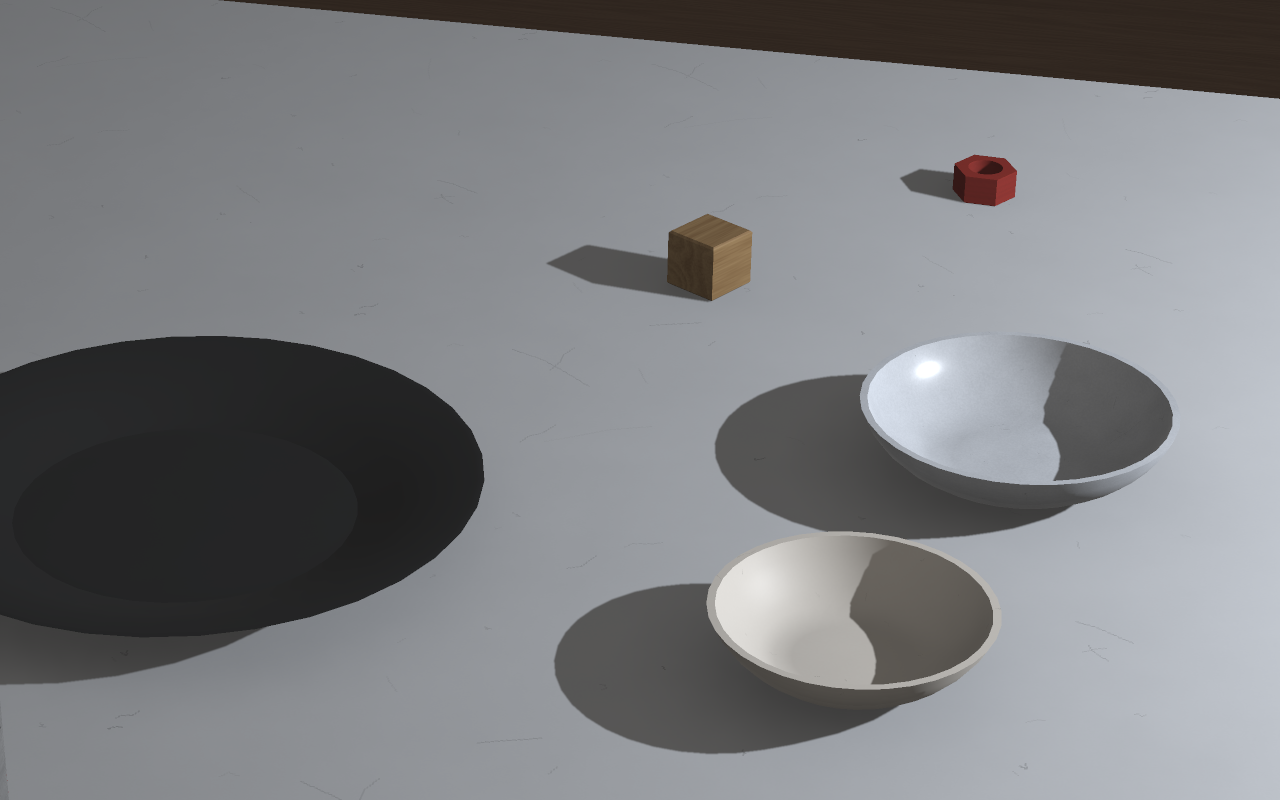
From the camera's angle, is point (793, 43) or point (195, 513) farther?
point (793, 43)

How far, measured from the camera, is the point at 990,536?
123.4 cm

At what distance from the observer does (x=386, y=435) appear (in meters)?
1.27

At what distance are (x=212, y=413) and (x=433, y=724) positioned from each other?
0.758ft

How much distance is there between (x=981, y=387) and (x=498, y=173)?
30.6 cm

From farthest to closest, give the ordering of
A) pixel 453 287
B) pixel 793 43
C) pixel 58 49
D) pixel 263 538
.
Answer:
1. pixel 793 43
2. pixel 58 49
3. pixel 453 287
4. pixel 263 538

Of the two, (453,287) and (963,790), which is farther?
(453,287)

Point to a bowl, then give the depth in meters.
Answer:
[853, 618], 1.172 meters

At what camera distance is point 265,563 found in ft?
3.93

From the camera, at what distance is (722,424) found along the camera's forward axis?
130.7 centimetres

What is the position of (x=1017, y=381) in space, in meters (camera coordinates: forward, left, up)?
(1.318, -0.155, 0.008)

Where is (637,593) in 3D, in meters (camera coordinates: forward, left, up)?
(1.192, 0.001, -0.072)

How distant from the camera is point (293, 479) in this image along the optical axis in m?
1.25

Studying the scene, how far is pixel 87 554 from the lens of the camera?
120.0cm

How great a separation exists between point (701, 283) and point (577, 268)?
0.201 feet

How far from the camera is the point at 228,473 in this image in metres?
1.25

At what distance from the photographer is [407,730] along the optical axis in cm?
111.0

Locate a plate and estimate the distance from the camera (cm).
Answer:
(219, 484), 124.8 cm

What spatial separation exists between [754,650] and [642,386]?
0.706 ft
